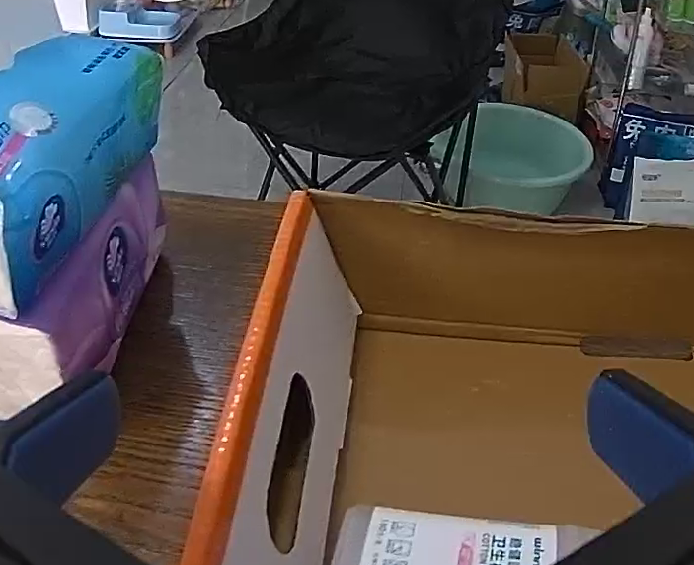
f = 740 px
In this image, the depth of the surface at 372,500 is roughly 27 cm.
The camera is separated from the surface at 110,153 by 28 cm.
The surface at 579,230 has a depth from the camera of 30 cm.
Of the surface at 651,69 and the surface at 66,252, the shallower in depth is the surface at 66,252.
